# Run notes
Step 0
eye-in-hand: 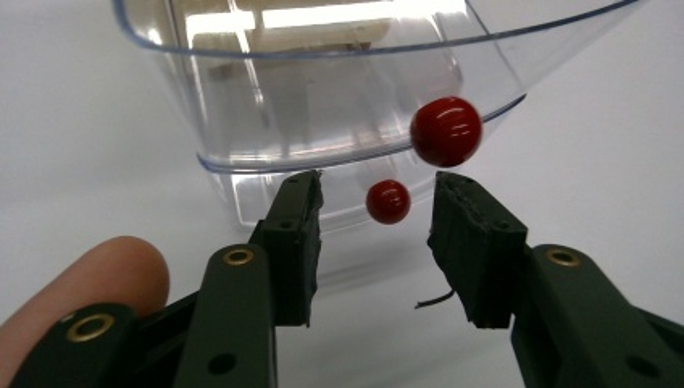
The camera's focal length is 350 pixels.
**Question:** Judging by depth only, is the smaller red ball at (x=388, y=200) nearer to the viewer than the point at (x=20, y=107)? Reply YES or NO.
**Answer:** YES

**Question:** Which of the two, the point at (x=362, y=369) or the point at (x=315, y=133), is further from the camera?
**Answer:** point at (x=315, y=133)

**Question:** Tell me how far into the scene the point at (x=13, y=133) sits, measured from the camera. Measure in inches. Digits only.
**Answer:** 7.5

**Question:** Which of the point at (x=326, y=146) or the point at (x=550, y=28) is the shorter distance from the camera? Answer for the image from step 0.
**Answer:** point at (x=326, y=146)

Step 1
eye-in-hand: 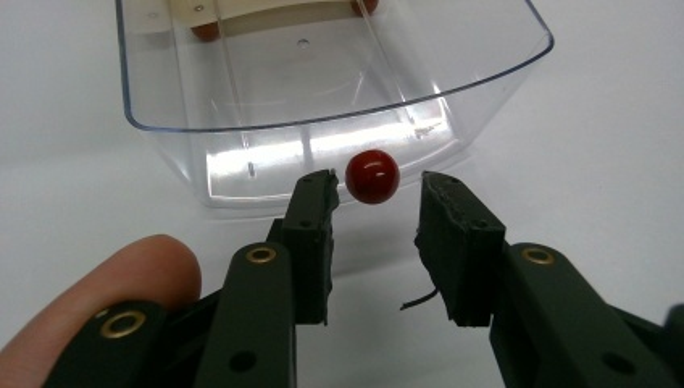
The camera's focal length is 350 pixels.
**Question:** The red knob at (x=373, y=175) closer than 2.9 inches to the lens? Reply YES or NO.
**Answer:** NO

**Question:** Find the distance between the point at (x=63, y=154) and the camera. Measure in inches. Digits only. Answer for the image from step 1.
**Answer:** 6.3

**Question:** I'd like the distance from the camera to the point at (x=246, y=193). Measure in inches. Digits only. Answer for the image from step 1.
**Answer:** 5.8

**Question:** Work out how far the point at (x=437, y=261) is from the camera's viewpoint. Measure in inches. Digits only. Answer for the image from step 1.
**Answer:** 3.4

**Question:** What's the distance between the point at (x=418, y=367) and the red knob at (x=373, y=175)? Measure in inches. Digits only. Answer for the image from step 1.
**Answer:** 2.6

